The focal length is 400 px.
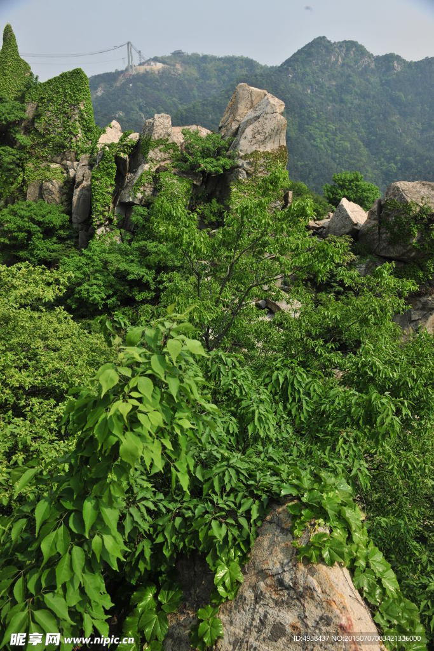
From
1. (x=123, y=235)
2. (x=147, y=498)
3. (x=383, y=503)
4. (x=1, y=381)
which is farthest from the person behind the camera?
(x=123, y=235)

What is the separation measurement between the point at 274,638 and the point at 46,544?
1730 mm

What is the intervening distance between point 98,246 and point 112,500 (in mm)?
16002

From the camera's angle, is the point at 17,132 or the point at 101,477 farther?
the point at 17,132

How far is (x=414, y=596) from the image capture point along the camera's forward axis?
3.77 meters

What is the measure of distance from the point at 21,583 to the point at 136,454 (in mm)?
919

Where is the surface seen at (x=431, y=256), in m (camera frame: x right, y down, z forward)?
(8.74, -2.81, 16.38)

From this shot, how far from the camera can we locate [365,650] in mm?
2404

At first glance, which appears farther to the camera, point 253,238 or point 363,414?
point 253,238

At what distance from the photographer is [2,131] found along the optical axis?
23.0 metres

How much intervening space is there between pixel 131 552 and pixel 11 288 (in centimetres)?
625

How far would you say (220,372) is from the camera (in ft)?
13.3

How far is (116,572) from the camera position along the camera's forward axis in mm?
3307

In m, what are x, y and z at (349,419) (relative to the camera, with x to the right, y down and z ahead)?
(1.25, 0.90, 3.81)

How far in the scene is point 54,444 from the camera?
5.21 metres

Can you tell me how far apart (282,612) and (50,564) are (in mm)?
1579

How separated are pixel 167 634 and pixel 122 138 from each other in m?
21.5

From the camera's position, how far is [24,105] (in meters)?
22.8

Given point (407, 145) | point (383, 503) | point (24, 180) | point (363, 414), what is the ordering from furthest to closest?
1. point (407, 145)
2. point (24, 180)
3. point (383, 503)
4. point (363, 414)

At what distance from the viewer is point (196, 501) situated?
2.99 meters

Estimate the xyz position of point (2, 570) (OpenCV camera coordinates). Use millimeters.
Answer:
(-1094, 1252, 2051)

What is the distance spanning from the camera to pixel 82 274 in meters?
15.6
